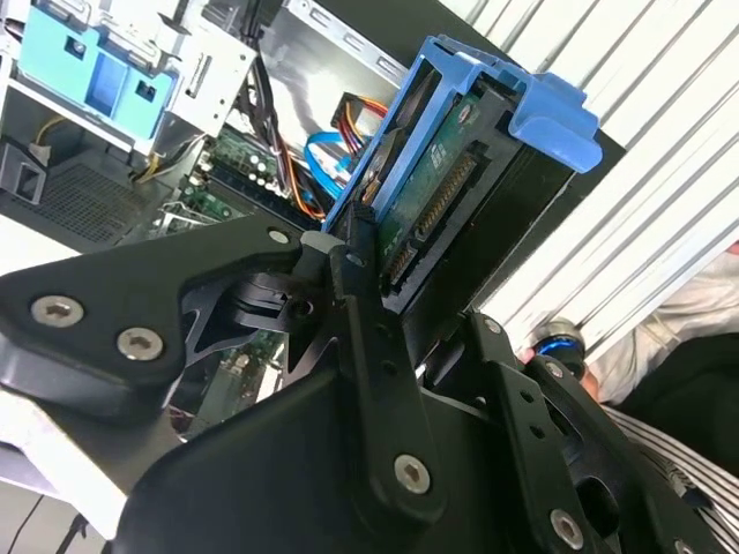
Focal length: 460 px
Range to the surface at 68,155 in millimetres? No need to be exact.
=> roughly 422 mm
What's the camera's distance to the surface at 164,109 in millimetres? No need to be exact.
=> roughly 283 mm
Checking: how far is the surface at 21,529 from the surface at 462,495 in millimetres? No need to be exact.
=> roughly 1689 mm
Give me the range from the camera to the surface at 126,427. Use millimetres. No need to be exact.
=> roughly 65 mm
